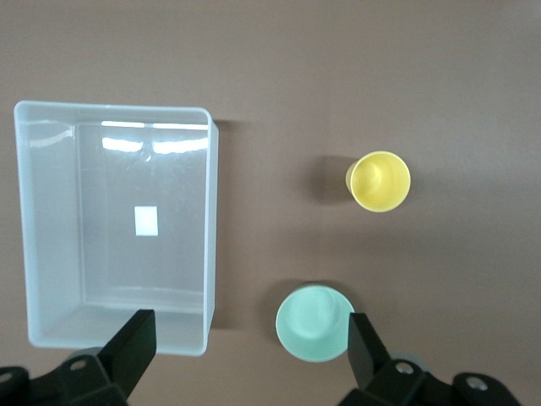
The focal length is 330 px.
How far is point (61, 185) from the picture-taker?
47.9 cm

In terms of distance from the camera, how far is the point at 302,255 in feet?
1.698

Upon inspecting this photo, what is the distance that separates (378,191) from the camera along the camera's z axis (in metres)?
0.494

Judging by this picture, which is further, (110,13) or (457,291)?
(457,291)

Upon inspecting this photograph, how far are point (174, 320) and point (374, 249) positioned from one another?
1.096 feet

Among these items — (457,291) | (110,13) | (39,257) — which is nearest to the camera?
(39,257)

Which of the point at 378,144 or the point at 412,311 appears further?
the point at 412,311

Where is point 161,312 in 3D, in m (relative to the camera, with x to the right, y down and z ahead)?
(-0.181, 0.172, 0.531)

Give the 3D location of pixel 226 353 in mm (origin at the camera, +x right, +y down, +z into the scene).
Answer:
(-78, 245, 543)

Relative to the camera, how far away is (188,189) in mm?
506

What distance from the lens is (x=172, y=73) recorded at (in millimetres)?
482

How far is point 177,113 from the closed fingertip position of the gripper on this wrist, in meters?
0.326

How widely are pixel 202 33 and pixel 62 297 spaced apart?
44.6 cm

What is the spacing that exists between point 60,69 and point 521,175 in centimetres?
71.3

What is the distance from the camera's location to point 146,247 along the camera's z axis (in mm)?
520

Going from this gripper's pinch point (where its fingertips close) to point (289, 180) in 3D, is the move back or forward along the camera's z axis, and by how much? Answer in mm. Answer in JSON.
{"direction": "forward", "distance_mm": 337}

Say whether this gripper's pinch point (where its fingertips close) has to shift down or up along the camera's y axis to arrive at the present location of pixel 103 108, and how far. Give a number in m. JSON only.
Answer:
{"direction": "up", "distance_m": 0.182}

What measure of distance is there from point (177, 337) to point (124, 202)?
0.221m

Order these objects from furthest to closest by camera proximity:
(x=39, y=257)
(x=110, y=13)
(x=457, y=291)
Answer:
(x=457, y=291) > (x=110, y=13) > (x=39, y=257)

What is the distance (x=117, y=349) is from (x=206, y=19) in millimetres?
481

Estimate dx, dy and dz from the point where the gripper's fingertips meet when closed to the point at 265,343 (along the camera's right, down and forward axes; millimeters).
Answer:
(-2, 164, 376)

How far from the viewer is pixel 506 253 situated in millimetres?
510

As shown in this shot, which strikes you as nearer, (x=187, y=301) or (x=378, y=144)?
(x=378, y=144)

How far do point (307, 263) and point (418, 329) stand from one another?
0.703ft

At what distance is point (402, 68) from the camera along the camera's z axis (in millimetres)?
475

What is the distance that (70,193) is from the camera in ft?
1.647

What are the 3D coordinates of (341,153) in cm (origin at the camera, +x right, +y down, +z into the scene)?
(10.4, -8.0, 49.5)
